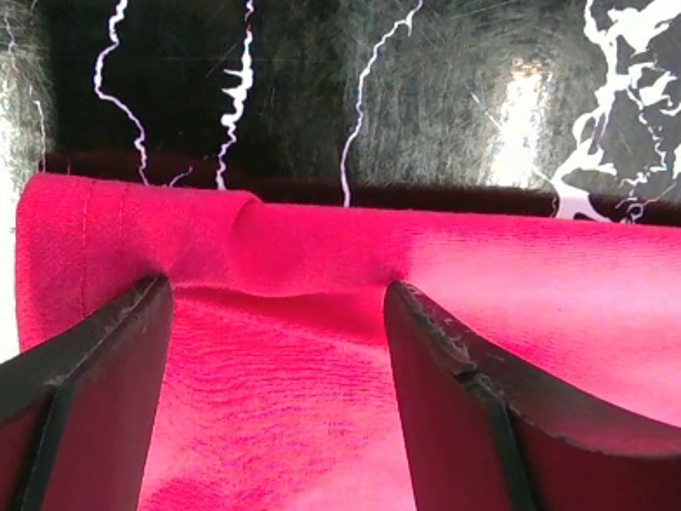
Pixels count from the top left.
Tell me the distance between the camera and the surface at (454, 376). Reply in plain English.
In camera coordinates, the surface at (454, 376) has a depth of 9.6 cm.
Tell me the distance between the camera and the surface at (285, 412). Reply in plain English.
In camera coordinates, the surface at (285, 412) has a depth of 16.4 cm.
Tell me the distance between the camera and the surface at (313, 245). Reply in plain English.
In camera coordinates, the surface at (313, 245) has a depth of 14.4 cm.
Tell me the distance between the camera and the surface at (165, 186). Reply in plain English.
In camera coordinates, the surface at (165, 186) has a depth of 14.0 cm.
